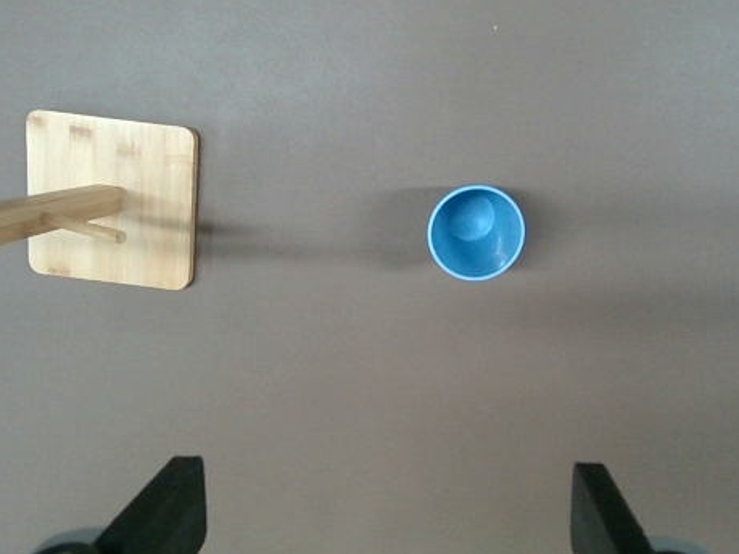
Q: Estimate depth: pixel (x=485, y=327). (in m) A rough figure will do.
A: 0.63 m
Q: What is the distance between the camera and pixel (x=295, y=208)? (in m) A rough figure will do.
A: 0.62 m
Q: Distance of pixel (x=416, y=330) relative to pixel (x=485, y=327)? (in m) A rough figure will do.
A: 0.07 m
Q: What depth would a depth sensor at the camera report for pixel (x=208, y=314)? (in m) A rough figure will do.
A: 0.66 m
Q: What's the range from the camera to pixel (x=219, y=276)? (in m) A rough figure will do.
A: 0.65 m
